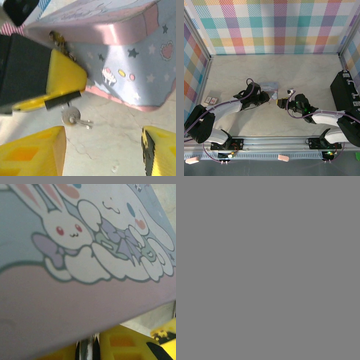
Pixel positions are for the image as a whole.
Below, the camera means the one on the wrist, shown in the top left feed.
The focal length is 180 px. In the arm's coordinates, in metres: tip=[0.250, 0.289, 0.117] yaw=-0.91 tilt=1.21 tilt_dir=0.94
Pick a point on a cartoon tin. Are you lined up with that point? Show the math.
Cartoon tin: pixel (152, 49)
Spot straight below the gripper: (172, 164)
Error right in the image ≈ 0.033 m, after correcting for the viewing angle (in raw pixels, the point is left of the landing spot)
Error up in the image ≈ 0.050 m
Image right, in the arm's axes = (cos(yaw), sin(yaw)) = (cos(-0.91), sin(-0.91)) = (0.614, -0.790)
Image up, in the arm's axes = (-sin(yaw), cos(yaw)) = (0.790, 0.614)
Move = error right × image right + error up × image up = 0.033 × (0.614, -0.790) + 0.050 × (0.790, 0.614) = (0.060, 0.005) m
Target = tip + move = (0.250, 0.289) + (0.060, 0.005) = (0.310, 0.294) m
Distance to move = √(0.060² + 0.005²) = 0.060 m
Lined up (within 0.02 m)? 0.060 ≥ 0.02, so no
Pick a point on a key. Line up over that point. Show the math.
Key: pixel (73, 117)
Spot straight below the gripper: (172, 164)
Error right in the image ≈ -0.053 m
Error up in the image ≈ 0.033 m
Image right, in the arm's axes = (cos(yaw), sin(yaw)) = (cos(-0.91), sin(-0.91)) = (0.614, -0.790)
Image up, in the arm's axes = (-sin(yaw), cos(yaw)) = (0.790, 0.614)
Move = error right × image right + error up × image up = -0.053 × (0.614, -0.790) + 0.033 × (0.790, 0.614) = (-0.006, 0.062) m
Target = tip + move = (0.250, 0.289) + (-0.006, 0.062) = (0.244, 0.351) m
Distance to move = √((-0.006)² + 0.062²) = 0.062 m
Lined up to begin with (within 0.02 m)? 0.062 ≥ 0.02, so no
